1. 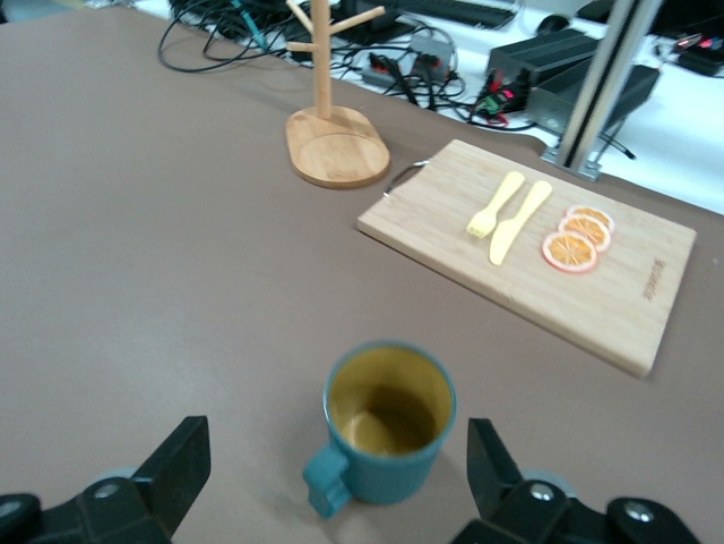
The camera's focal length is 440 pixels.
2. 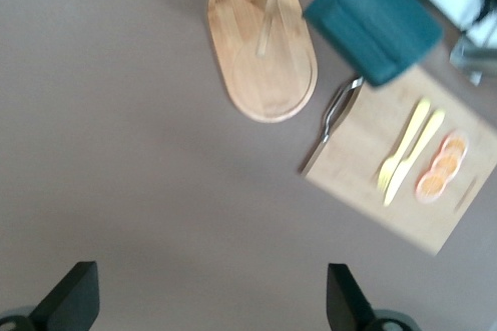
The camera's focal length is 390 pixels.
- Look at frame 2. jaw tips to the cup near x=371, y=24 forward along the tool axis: 15 cm
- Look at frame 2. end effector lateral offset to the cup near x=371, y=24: Right: 11 cm
